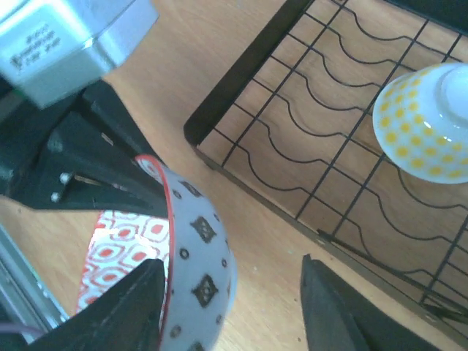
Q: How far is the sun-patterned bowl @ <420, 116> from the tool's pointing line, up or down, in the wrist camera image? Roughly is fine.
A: Up by 1 cm
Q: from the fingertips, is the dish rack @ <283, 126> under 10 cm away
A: No
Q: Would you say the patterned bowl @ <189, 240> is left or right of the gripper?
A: Left
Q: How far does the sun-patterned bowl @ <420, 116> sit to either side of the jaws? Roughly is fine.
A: Right by 16 cm
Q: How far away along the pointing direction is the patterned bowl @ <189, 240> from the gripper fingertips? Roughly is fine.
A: 1 cm
